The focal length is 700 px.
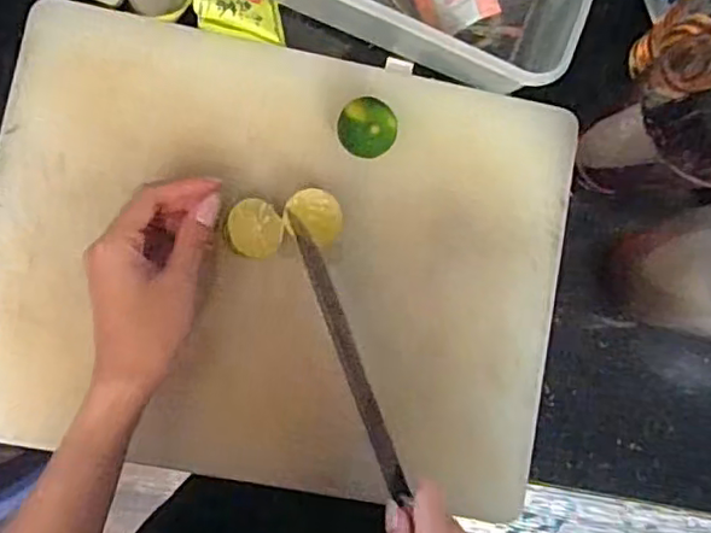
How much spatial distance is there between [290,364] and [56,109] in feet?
0.773

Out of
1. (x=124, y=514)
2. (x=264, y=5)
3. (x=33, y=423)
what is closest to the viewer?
(x=33, y=423)

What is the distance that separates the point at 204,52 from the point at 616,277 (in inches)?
13.45

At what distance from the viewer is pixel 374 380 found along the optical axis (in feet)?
1.586

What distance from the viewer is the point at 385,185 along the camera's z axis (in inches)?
19.61

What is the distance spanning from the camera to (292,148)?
0.480 metres

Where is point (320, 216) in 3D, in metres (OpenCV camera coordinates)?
(-0.024, -0.034, 0.464)

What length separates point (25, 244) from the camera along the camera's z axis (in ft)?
1.502

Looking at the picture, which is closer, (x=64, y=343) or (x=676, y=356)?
(x=64, y=343)

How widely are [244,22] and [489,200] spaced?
0.216m

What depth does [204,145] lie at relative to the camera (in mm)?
470

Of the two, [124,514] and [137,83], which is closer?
[137,83]

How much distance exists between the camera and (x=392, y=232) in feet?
1.638

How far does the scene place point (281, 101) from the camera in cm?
48.0

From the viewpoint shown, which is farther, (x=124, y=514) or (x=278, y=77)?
(x=124, y=514)

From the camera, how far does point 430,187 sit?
0.506 meters

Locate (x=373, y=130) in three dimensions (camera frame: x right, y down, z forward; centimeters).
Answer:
(1.2, -8.9, 45.8)

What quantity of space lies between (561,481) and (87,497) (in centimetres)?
33.3

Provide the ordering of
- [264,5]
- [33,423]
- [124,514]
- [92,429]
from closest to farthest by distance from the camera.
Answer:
1. [92,429]
2. [33,423]
3. [264,5]
4. [124,514]

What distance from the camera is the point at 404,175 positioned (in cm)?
50.1

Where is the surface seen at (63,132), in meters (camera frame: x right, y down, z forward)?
(-0.197, -0.091, 0.464)

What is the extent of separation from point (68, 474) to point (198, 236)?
0.504 feet

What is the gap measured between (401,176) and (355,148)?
5.0 cm
